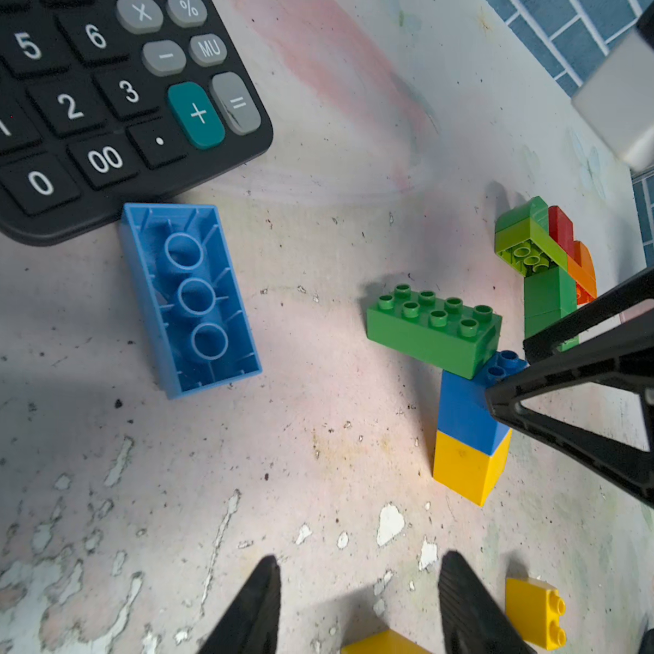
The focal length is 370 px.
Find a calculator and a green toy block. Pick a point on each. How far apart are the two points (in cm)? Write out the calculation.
Calculator: pixel (80, 107), depth ~ 12.2 cm
Green toy block: pixel (436, 330), depth ~ 18.4 cm
Difference in the image plane ~ 14.8 cm
Depth difference = 18.4 - 12.2 = 6.2 cm
Distance = sqrt(difference in the image plane**2 + depth difference**2) = sqrt(14.8**2 + 6.2**2) = 16.0 cm
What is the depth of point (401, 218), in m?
0.245
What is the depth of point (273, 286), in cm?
17.7
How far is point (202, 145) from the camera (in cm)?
15.1
